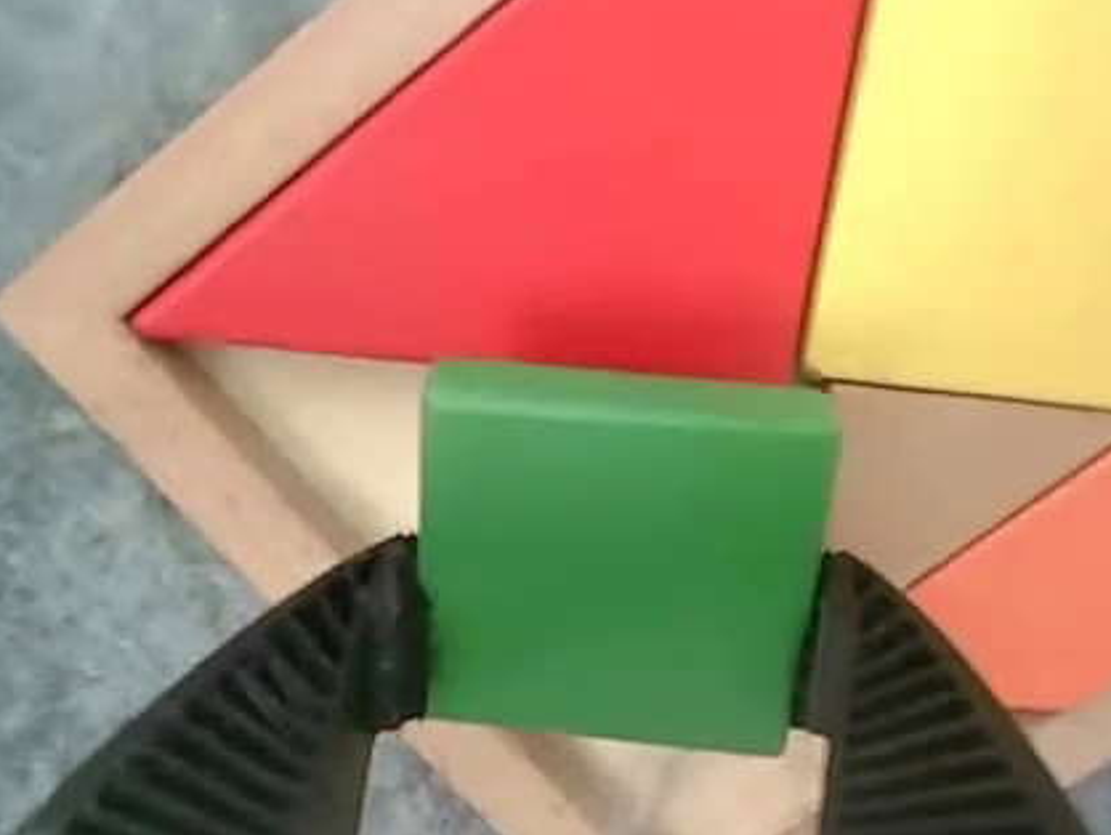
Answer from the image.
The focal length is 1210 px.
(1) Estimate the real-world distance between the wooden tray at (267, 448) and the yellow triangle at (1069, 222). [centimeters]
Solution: 8.8
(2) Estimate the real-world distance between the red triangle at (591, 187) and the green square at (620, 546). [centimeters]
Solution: 3.6
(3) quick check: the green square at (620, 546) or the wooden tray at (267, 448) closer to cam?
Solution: green square
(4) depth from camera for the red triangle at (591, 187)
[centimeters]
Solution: 12.1
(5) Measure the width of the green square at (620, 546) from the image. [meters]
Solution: 0.037
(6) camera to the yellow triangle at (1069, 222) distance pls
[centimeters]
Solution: 12.2
